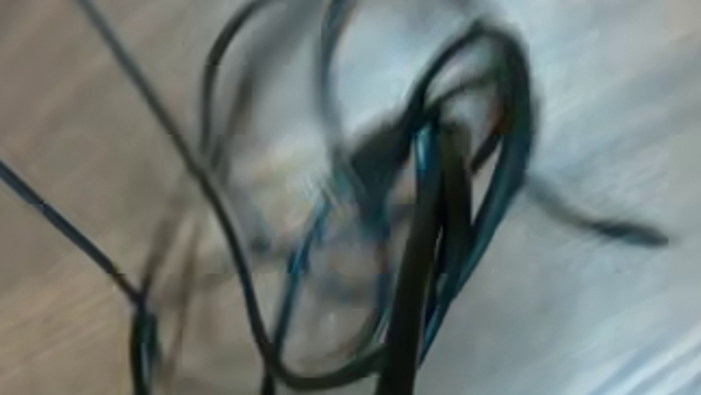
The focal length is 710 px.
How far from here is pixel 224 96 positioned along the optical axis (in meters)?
0.33

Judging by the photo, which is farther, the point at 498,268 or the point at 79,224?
the point at 79,224

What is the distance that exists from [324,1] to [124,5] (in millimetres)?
92

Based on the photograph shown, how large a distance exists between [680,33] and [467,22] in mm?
92

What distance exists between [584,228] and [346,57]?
131 millimetres

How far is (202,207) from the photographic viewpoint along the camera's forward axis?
0.33 meters

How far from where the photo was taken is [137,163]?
13.20 inches

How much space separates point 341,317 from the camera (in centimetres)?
32.5

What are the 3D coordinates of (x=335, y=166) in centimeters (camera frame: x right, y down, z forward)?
(-0.6, -1.4, 32.3)

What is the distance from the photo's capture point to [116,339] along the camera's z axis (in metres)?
0.34

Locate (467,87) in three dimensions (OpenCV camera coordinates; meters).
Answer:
(0.052, -0.048, 0.314)

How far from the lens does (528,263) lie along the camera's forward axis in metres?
0.31

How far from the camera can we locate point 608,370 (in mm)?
311

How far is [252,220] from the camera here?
1.080 ft

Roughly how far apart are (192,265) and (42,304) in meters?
0.08

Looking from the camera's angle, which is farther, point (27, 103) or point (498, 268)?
point (27, 103)

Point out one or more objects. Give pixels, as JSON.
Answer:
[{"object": "cables", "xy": [328, 183]}]
